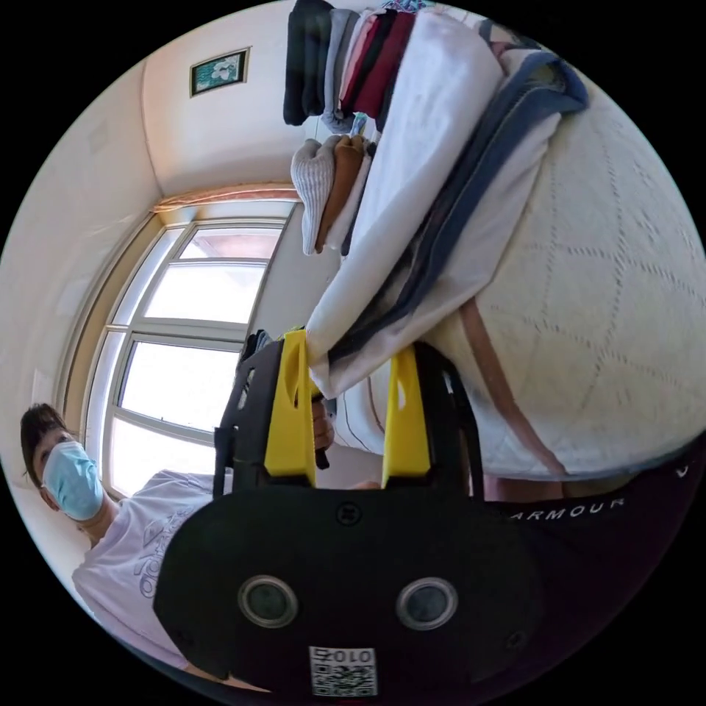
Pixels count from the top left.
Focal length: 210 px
> Tell me whether the spot at pixel (242, 439) is closer to the camera than the spot at pixel (253, 241).
Yes
> If you measured straight from the spot at pixel (268, 234) to the spot at pixel (219, 219) with a ruler, what would you get? No need to be exact. Write numbers in words.
Two feet
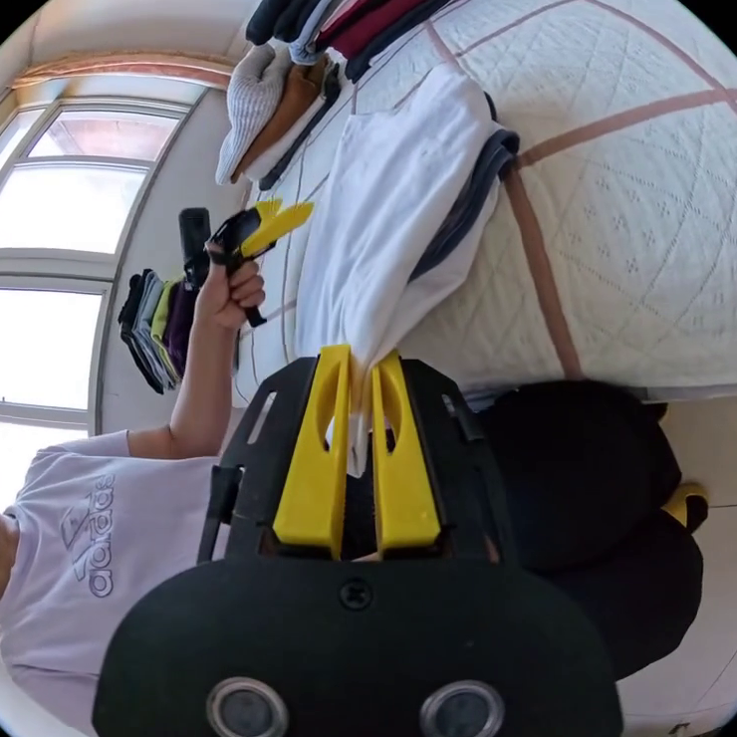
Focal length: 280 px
> Tell me whether the spot at pixel (403, 470) is closer to the camera than the spot at pixel (545, 187).
Yes
> If you measured straight from the spot at pixel (427, 485) to the spot at pixel (149, 214) with a ruler, what would you get? No need to be exact. Write numbers in words.
Five feet
